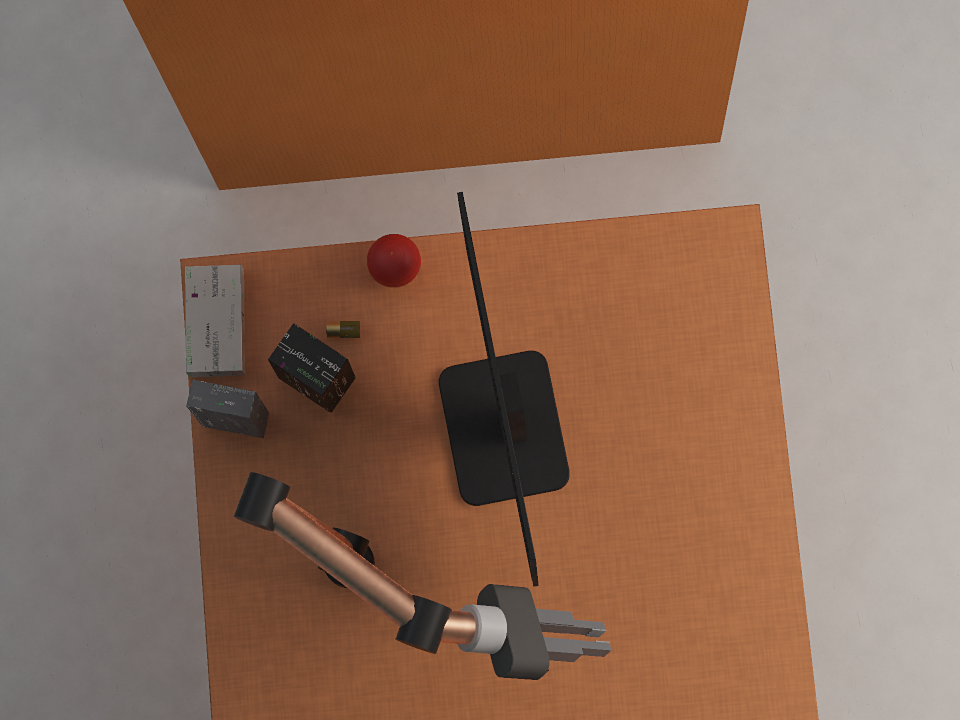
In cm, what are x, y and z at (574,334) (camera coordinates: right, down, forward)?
(14.5, -3.9, 397.9)

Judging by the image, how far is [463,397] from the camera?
395.5 cm

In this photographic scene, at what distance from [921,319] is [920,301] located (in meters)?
0.03

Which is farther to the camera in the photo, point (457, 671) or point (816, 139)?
point (816, 139)

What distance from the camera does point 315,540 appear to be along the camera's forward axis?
3468 mm

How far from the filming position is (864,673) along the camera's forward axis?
4.55 metres

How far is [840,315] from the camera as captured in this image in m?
4.67

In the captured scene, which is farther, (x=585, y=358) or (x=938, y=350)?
(x=938, y=350)

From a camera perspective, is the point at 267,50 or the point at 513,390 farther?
the point at 267,50

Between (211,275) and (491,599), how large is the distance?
0.75 meters

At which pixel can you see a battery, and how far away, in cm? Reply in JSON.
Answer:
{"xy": [343, 329], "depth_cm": 396.6}

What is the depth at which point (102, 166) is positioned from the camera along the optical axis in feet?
15.67

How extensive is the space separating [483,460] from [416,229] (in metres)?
0.90

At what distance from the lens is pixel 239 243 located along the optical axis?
4740 mm

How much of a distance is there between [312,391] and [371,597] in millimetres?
479

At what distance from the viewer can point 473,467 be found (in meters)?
3.93

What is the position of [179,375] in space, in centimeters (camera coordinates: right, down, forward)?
(-54.5, 2.8, 469.5)

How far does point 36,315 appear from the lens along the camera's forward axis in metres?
4.73
